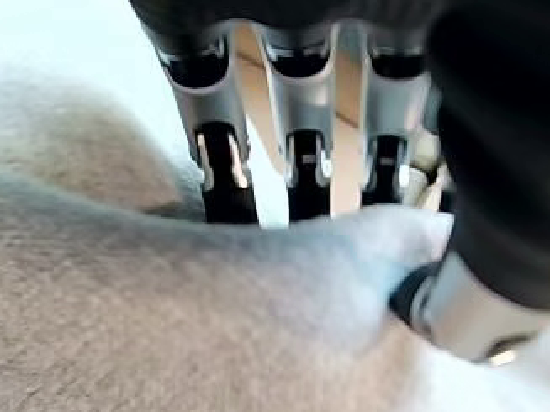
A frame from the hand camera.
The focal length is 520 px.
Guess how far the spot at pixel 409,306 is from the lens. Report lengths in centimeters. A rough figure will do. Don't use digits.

Eleven centimetres

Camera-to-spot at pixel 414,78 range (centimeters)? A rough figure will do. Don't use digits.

Thirteen centimetres

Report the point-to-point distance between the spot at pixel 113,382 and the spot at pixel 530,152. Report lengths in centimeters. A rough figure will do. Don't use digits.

Nine centimetres

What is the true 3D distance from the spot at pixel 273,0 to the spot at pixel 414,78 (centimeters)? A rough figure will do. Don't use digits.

Five centimetres

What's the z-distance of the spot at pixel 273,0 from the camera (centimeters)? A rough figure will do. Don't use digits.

Nine centimetres

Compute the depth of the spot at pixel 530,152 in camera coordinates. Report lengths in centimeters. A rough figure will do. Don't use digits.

Six centimetres

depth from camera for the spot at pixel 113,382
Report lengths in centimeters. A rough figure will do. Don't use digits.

Eleven centimetres

